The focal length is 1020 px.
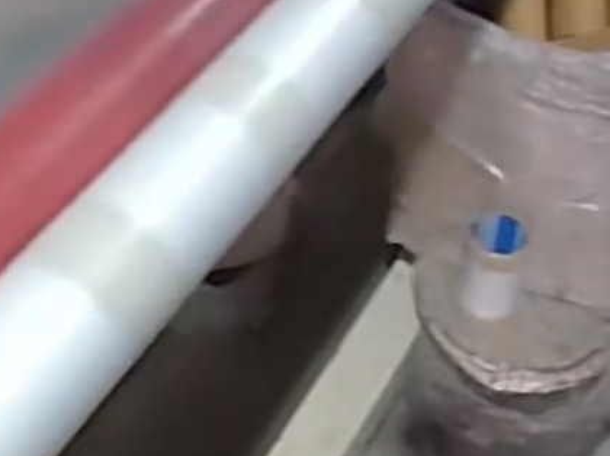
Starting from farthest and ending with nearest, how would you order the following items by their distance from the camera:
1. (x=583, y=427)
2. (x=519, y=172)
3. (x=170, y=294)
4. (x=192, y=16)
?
(x=583, y=427)
(x=519, y=172)
(x=192, y=16)
(x=170, y=294)

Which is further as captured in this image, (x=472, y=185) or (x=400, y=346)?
(x=400, y=346)

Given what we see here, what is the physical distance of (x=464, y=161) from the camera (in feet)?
4.478

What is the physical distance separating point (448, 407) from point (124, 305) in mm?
1052

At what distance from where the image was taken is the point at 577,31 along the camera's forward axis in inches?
53.03

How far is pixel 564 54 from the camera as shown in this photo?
1241mm

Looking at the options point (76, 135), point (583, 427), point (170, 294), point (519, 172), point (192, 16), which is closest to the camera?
point (170, 294)

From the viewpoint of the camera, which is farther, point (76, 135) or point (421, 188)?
point (421, 188)

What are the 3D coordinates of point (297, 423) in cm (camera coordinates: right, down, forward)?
(-1.1, 28.9, 152.9)

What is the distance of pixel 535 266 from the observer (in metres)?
1.407

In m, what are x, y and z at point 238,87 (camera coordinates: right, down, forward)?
(-0.042, -0.089, 0.647)

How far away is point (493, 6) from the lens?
139.0 cm

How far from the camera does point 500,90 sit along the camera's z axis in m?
1.279

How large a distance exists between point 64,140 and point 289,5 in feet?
0.574

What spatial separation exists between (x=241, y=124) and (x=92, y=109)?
0.337 ft

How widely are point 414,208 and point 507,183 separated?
6.01 inches

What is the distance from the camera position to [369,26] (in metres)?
0.729

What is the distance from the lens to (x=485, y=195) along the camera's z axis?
1.380 meters

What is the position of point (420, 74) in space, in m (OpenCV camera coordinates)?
(0.154, -0.205, 1.358)

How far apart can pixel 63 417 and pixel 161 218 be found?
0.126 m

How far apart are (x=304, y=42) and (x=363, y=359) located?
929 mm

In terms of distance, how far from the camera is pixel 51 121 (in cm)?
65.2

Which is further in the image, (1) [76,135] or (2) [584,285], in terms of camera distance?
(2) [584,285]
